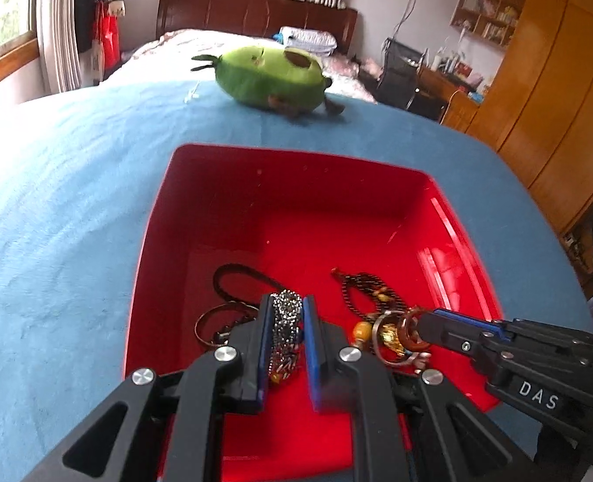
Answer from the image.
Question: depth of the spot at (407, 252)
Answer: 0.279m

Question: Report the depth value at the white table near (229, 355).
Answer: I can't tell, because I don't see any white table.

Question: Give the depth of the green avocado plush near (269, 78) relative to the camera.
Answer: 0.353m

